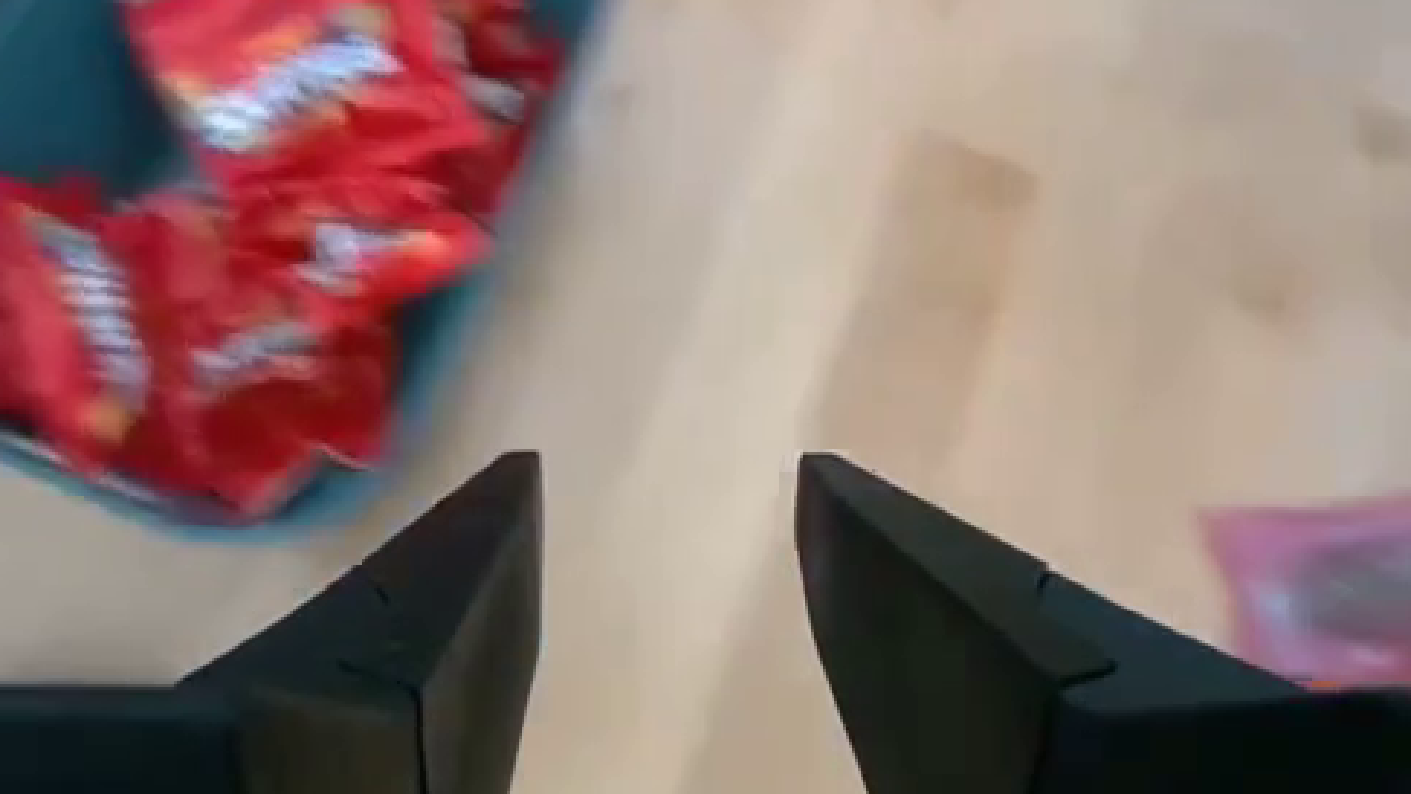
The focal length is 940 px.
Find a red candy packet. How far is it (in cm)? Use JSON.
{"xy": [282, 27], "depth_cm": 26.7}
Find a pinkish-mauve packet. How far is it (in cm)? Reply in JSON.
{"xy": [1377, 583], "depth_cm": 28.5}
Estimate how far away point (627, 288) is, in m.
0.309
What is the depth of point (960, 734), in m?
0.069
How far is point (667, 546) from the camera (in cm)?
28.3
